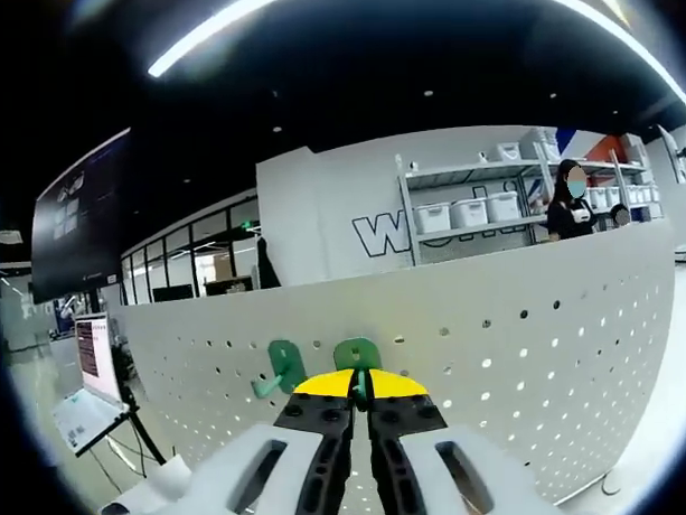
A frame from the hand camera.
Seen from the camera, the mounting plate at 523,354 lies at a depth of 0.1 meters.
The distance from the camera to the point at 236,273 minus the distance to the point at 511,244 comes out to 1.4 meters.
The distance from the camera to the point at 336,189 comes out to 2.7 meters.
distance from the mounting plate at 523,354 to the point at 301,179 is roughly 2.8 meters
As the crow flies, the green hook assembly at 357,354 to the point at 176,311 is 0.2 meters.
In camera coordinates, the point at 301,179 has a depth of 2.7 meters.
The point at 176,311 appears at a camera distance of 0.2 meters.
